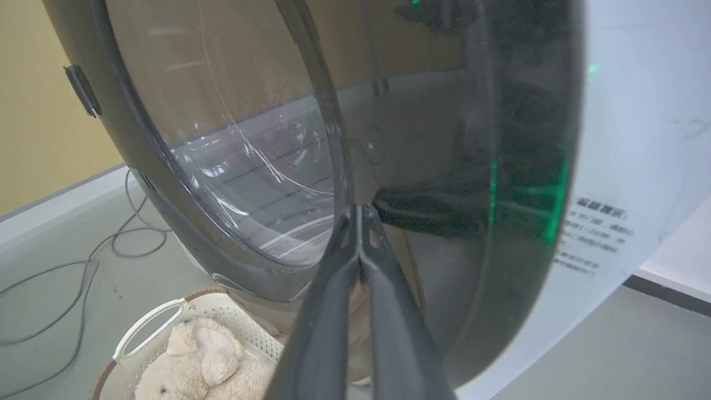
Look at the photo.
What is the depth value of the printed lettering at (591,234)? Depth: 0.135 metres.
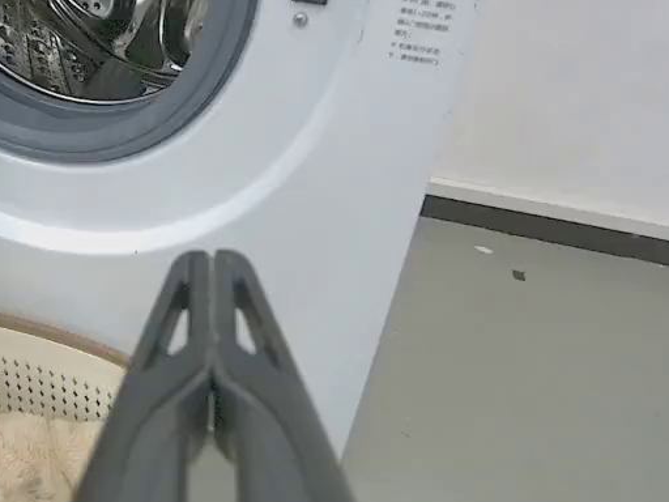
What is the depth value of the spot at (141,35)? Depth: 0.809 metres.
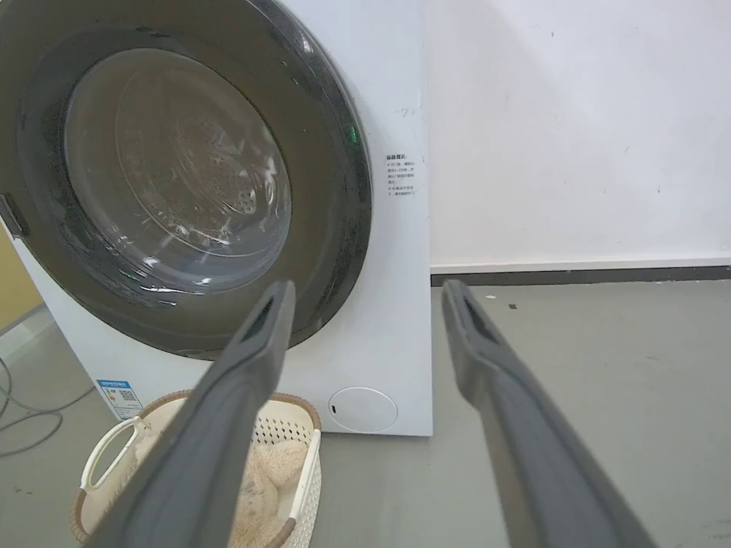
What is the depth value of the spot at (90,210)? Depth: 0.499 metres.
